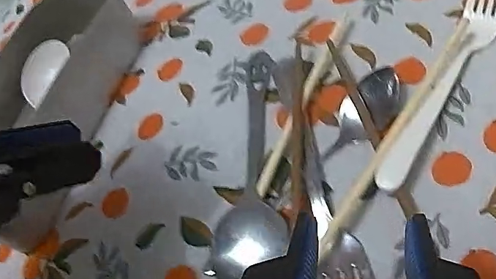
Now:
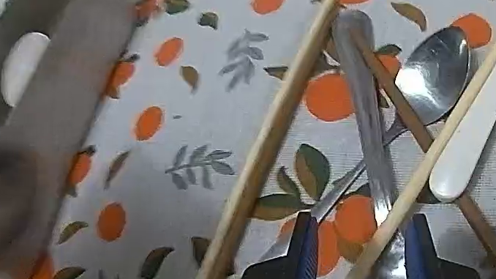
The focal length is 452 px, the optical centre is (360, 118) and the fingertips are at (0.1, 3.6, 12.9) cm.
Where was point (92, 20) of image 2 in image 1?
[106, 37]
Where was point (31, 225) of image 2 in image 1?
[43, 204]
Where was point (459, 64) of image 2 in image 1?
[387, 99]
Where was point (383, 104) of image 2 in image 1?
[333, 123]
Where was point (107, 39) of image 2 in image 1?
[117, 54]
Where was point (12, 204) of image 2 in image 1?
[27, 187]
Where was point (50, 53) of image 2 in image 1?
[70, 64]
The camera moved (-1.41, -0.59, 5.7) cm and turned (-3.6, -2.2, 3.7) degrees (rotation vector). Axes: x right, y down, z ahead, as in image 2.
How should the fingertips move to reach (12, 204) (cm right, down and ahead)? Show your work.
In image 1: (27, 187)
Lens distortion: too large to triangulate
Estimated depth ≈ 18.2 cm
Right of the camera ≈ -18.3 cm
Down from the camera ≈ 4.5 cm
Offset = (right, down, depth) − fingertips = (-18.3, 4.5, 18.2) − (0.1, 3.6, 12.9) = (-18.4, 0.9, 5.3) cm
If I closed now, would that point be between the fingertips? no
